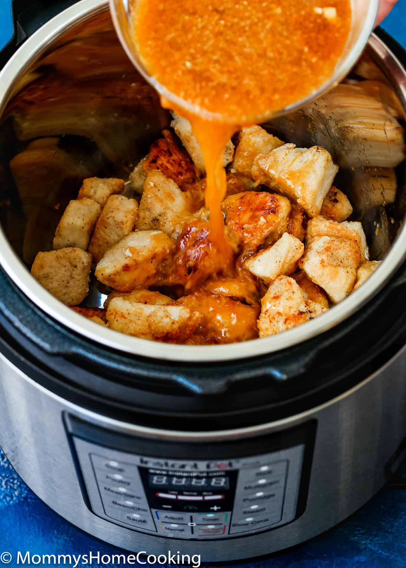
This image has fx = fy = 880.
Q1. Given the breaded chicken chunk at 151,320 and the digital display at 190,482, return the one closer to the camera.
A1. the digital display

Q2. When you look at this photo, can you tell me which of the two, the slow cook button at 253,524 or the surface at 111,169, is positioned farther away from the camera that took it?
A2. the surface at 111,169

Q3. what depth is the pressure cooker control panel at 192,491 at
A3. 531 millimeters

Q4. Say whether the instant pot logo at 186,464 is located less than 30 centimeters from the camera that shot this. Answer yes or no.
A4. no

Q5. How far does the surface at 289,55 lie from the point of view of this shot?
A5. 563 millimeters

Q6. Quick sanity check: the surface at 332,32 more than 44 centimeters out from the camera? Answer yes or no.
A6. yes

